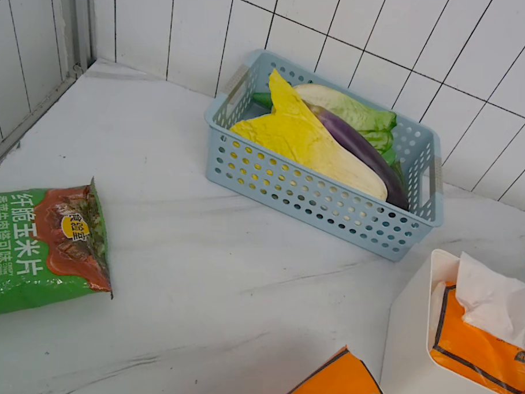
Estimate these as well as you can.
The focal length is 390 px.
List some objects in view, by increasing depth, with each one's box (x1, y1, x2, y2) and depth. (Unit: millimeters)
1. yellow leafy vegetable: [231, 70, 387, 200], 439 mm
2. blue plastic basket: [206, 50, 443, 261], 451 mm
3. purple eggplant: [308, 105, 409, 211], 496 mm
4. green leafy vegetable: [252, 84, 397, 165], 536 mm

